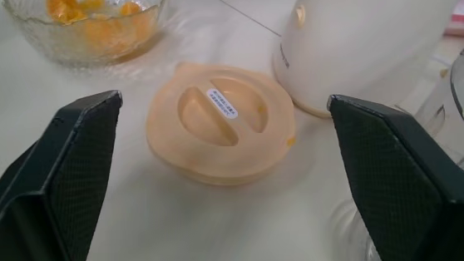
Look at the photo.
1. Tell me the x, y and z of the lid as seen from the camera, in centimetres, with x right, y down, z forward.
(2.4, 2.4, 28.6)
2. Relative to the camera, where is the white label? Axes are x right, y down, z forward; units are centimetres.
(2.2, 0.4, 30.3)
